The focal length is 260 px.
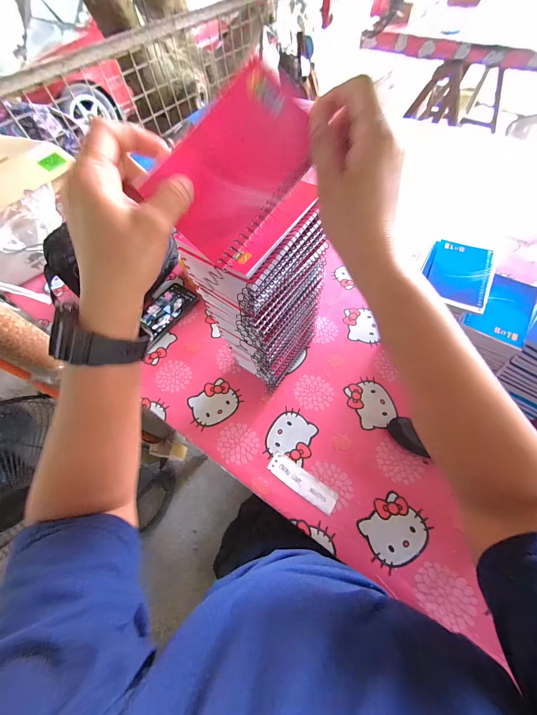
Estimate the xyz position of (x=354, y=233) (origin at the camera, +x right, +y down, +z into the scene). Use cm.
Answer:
(6.1, -8.8, 18.3)

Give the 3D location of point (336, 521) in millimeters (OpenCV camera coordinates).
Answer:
(94, 226, 357)

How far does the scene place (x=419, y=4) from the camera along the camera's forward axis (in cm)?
139.0

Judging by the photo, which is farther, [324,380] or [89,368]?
[324,380]

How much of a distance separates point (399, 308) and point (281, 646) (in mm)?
248

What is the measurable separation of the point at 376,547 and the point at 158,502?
104.6 cm

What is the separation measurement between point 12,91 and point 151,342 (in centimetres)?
71.3

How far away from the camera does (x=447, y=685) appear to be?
16.4 cm

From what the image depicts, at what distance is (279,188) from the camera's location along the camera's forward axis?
19.8 centimetres

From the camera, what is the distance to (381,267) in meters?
0.183

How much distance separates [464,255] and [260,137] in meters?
0.402

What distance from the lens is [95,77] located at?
0.712 meters

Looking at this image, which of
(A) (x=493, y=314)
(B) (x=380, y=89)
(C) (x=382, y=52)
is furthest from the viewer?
(B) (x=380, y=89)

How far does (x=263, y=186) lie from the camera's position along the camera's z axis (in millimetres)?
199

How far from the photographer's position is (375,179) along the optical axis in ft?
0.539

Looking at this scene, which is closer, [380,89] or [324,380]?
[324,380]

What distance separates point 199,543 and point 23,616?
3.347ft

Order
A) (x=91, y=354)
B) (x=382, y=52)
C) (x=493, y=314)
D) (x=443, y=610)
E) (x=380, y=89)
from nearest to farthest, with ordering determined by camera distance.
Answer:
(x=91, y=354)
(x=443, y=610)
(x=493, y=314)
(x=382, y=52)
(x=380, y=89)

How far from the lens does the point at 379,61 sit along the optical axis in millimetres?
1433

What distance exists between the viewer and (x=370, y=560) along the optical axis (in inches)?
13.18

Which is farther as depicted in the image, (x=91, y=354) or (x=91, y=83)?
(x=91, y=83)

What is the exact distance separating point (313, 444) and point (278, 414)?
0.239 ft

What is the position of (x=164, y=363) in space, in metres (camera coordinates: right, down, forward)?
(-0.196, 0.012, 0.489)
